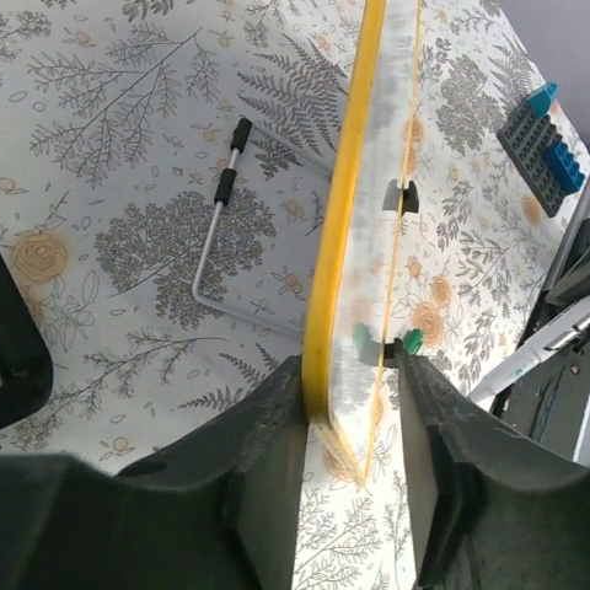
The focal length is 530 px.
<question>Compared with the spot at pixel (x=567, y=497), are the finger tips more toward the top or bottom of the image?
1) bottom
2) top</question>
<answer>2)</answer>
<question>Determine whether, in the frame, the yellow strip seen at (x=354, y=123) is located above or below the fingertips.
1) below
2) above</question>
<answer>2)</answer>
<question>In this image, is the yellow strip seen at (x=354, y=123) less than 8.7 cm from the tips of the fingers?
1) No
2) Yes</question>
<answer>2)</answer>
